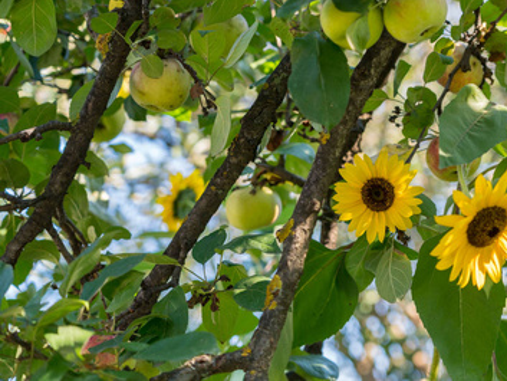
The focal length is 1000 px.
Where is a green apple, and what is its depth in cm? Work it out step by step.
Pixel: (346, 22)
Edges: (321, 20), (381, 30)
Size in the image = √((381 − 321)² + (30 − 20)²) = 61 px
Actual size ≈ 5.6 cm
Distance from the camera = focal length × actual size / size in the image = 1000 × 5.6 / 61 = 91.8 cm
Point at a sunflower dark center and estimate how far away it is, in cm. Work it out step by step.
Pixel: (486, 226)
Edges: (470, 243), (503, 209)
Size in the image = √((503 − 470)² + (243 − 209)²) = 47 px
Actual size ≈ 4.6 cm
Distance from the camera = focal length × actual size / size in the image = 1000 × 4.6 / 47 = 97.9 cm
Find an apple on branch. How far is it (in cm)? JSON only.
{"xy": [415, 12], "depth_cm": 93.0}
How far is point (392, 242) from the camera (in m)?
1.04
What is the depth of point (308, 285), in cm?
109.1
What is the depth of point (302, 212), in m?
1.02
